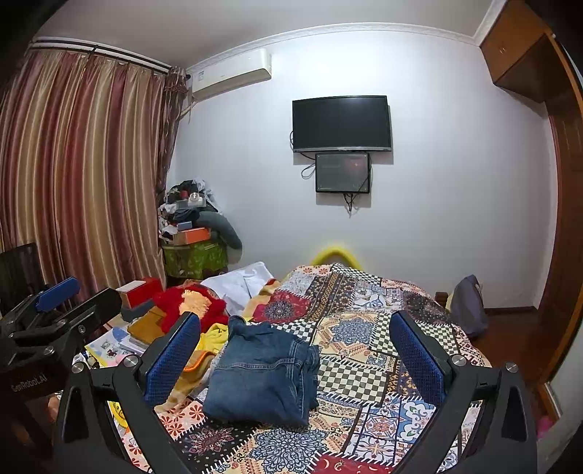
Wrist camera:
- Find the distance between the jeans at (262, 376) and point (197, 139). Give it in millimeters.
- Best guess: 2252 millimeters.
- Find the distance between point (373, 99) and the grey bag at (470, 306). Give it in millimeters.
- Best guess: 1696 millimeters.
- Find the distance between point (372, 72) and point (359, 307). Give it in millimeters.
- Best guess: 1728 millimeters.
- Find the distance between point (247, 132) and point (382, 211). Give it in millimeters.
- Best guess: 1316 millimeters.
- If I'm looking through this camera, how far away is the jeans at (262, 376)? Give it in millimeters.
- Depth: 408 millimeters.
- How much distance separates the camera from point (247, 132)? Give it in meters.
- Maybe 1.768 meters.
